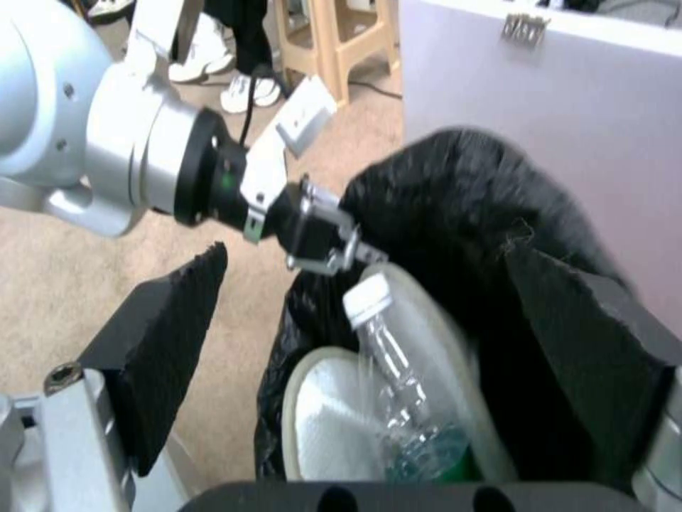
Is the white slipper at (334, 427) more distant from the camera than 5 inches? yes
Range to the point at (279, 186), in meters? 0.250
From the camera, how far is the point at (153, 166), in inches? 8.9
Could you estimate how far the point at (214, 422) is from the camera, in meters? 0.631
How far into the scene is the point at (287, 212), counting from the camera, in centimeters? 24.6
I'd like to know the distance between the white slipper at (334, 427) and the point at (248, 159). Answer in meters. 0.157
